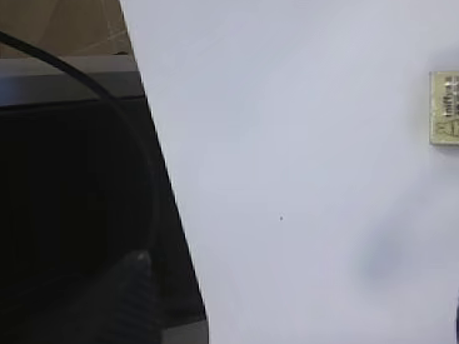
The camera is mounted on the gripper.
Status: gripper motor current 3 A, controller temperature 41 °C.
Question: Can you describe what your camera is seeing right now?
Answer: I see a large white surface with a small pale yellowish-green item at its right edge, and a dark area with a thin black cable on the left.

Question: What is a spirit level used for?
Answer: Checking whether a surface is level

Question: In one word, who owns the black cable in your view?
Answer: Unknown

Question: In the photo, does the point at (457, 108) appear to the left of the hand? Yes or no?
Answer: No

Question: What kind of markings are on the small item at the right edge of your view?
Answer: It has dark, blurry marks that look like printing on a pale yellowish-green background.

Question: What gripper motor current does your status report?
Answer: The gripper motor current is 3 A.

